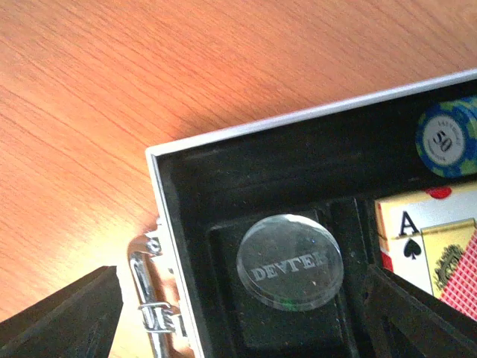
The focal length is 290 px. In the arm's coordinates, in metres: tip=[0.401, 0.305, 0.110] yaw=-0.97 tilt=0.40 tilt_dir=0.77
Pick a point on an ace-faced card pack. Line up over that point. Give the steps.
Ace-faced card pack: at (428, 239)
Spot straight below the gripper: (252, 227)
Error right in the picture ≈ 0.098 m
Error up in the picture ≈ -0.002 m
Picture right, in the arm's axes = (cos(yaw), sin(yaw)) = (cos(-0.97), sin(-0.97)) = (0.565, -0.825)
Picture up, in the arm's axes = (-sin(yaw), cos(yaw)) = (0.825, 0.565)
Move = error right * picture right + error up * picture up = 0.098 * (0.565, -0.825) + (-0.002) * (0.825, 0.565) = (0.054, -0.082) m
Target = tip + move = (0.401, 0.305) + (0.054, -0.082) = (0.455, 0.223) m
Length of the move = sqrt(0.054^2 + (-0.082)^2) = 0.098 m
Lined up before moving (within 0.02 m)? 0.098 >= 0.02, so no
